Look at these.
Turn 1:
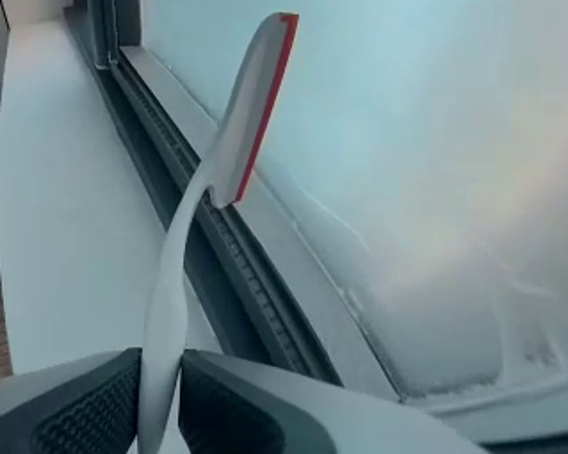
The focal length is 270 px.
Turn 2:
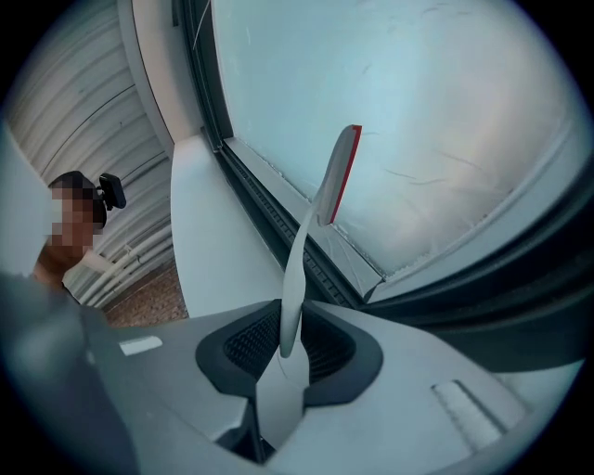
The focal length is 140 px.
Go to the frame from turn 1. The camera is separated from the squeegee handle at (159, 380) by 9 centimetres.
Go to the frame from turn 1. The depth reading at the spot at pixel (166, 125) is 36 centimetres.
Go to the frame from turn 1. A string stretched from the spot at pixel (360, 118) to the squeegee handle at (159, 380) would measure 22 centimetres.
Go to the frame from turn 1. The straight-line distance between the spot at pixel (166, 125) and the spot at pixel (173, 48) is 16 centimetres.
